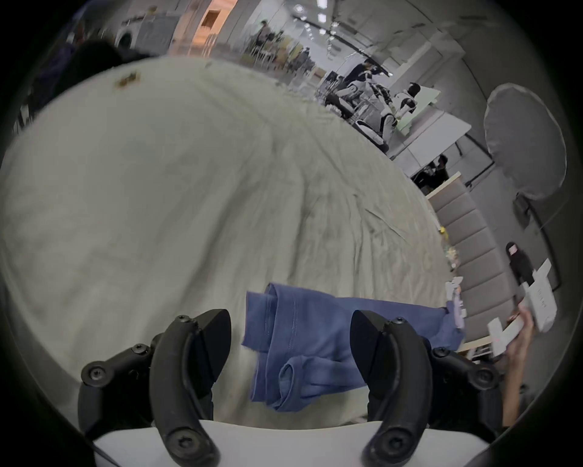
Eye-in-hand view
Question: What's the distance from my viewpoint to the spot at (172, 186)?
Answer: Roughly 15.1 centimeters.

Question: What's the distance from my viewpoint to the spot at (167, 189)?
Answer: Roughly 14.7 centimeters.

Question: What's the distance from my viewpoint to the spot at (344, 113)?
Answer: Roughly 309.3 centimeters.

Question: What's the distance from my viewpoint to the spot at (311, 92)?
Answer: Roughly 348.8 centimeters.

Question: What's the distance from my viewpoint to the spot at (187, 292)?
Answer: Roughly 11.7 centimeters.

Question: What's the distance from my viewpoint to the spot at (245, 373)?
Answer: Roughly 10.7 centimeters.

